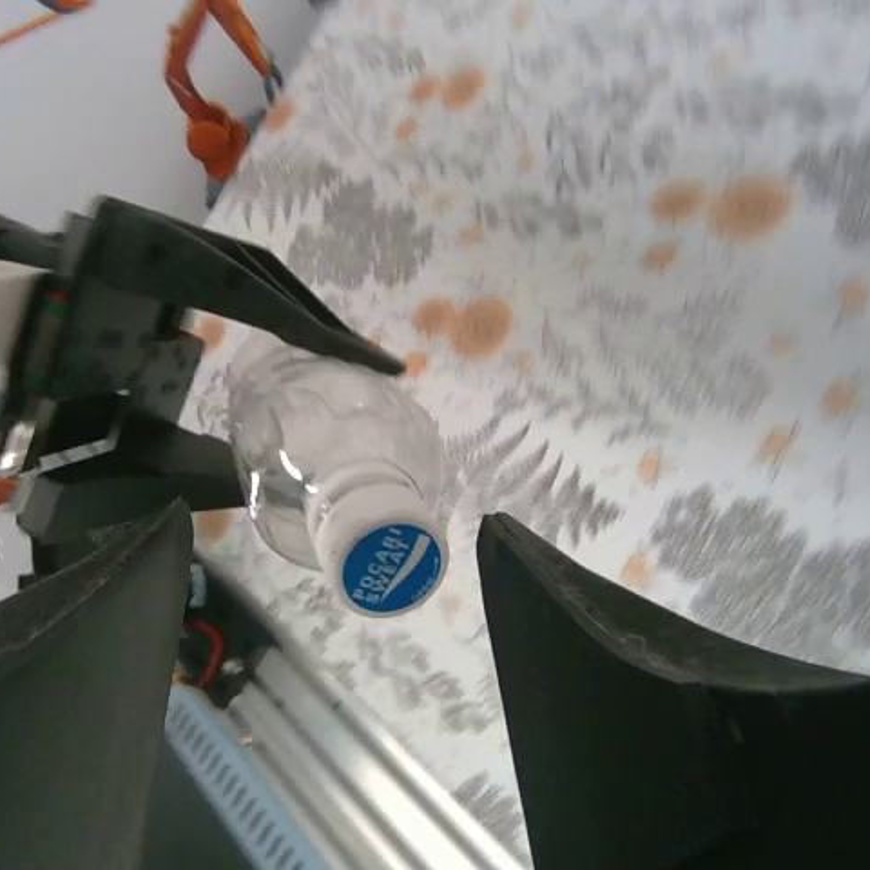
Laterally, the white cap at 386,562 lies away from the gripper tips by 1.2 cm right.
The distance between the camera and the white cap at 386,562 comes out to 16.8 cm.
